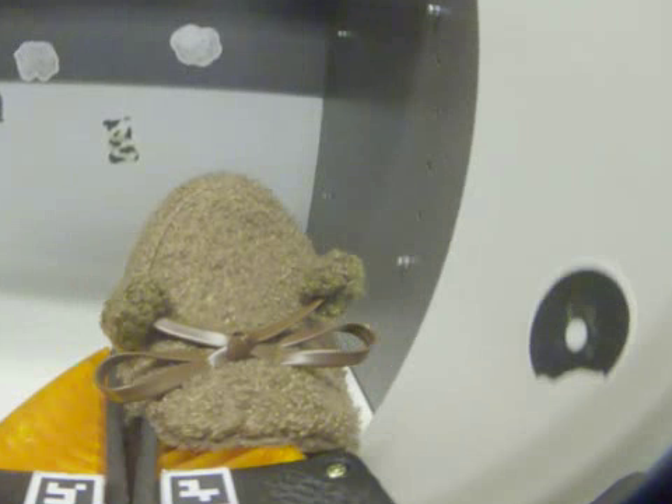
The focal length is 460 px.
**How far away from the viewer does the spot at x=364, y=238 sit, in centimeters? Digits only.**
34.2

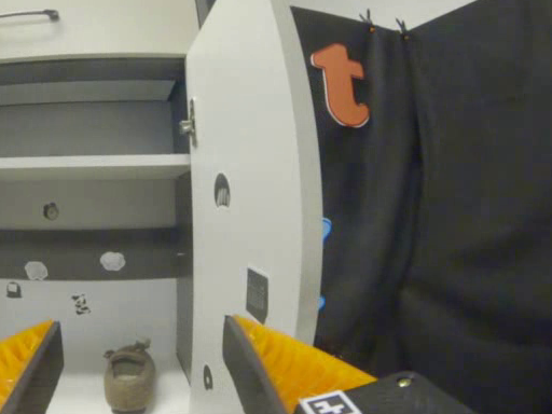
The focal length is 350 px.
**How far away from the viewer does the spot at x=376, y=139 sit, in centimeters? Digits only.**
96.3

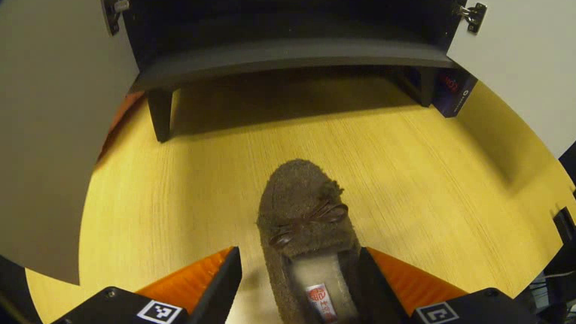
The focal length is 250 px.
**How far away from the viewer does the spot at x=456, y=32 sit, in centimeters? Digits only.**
25.8

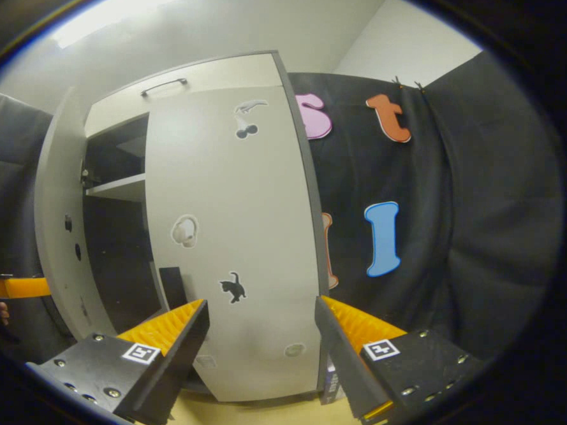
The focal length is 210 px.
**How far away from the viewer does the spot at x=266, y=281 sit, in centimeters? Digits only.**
29.8

